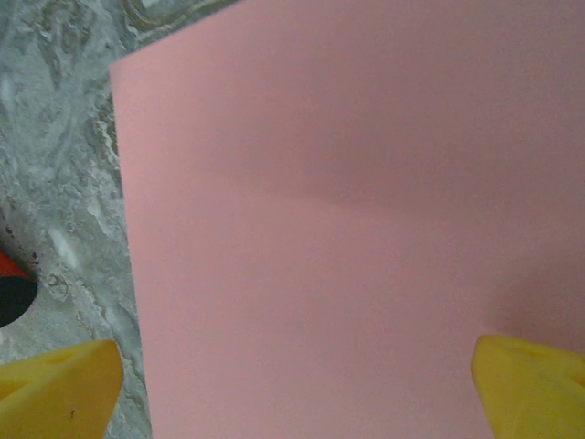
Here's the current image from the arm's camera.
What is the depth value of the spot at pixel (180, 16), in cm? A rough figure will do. 15 centimetres.
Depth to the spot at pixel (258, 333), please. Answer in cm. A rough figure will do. 14 centimetres.
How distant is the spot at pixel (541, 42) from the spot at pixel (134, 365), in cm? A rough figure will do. 21 centimetres.
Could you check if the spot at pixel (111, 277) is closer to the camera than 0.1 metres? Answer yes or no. No.
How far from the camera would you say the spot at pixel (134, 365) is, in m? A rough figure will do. 0.18 metres.
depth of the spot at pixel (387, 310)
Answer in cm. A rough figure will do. 12 centimetres.
